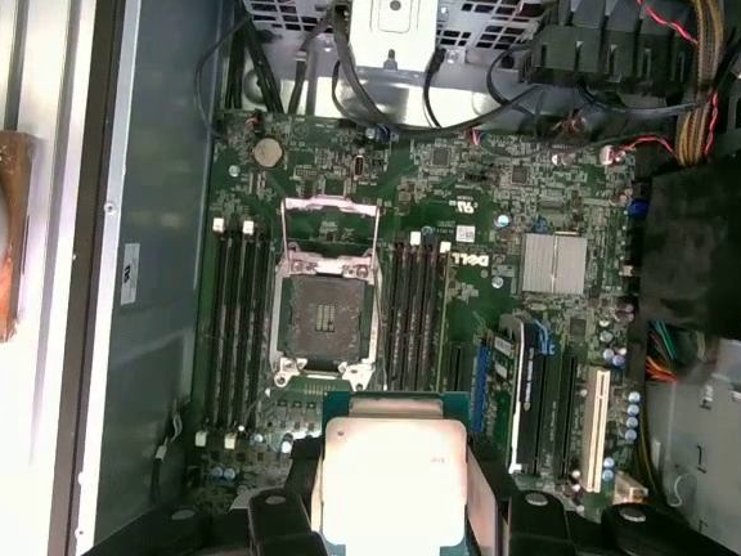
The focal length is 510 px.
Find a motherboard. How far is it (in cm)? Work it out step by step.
Location: (375, 260)
Edge pixels: (199, 310), (629, 320)
Span in the image = sqrt((629 - 199)**2 + (320 - 310)**2) = 430 px
Real span ~ 30.8 cm
Distance = focal length * real span / span in the image = 510 * 30.8 / 430 = 36.5 cm
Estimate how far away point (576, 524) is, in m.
0.107
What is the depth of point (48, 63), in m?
0.385
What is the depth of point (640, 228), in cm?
36.2
